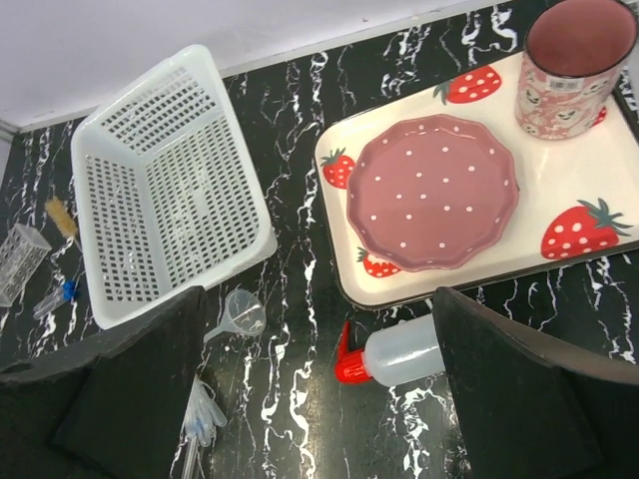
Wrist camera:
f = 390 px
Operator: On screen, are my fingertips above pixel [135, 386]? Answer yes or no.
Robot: Yes
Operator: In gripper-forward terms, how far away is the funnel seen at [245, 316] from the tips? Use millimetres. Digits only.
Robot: 169
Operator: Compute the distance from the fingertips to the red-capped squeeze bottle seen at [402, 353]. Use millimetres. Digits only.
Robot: 275
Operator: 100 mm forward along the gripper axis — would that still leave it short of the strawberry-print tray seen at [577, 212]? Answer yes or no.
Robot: Yes
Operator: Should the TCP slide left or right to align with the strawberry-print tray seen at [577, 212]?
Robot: right
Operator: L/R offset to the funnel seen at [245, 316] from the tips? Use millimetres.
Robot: left: 97
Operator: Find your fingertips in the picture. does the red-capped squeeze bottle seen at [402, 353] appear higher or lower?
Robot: Lower
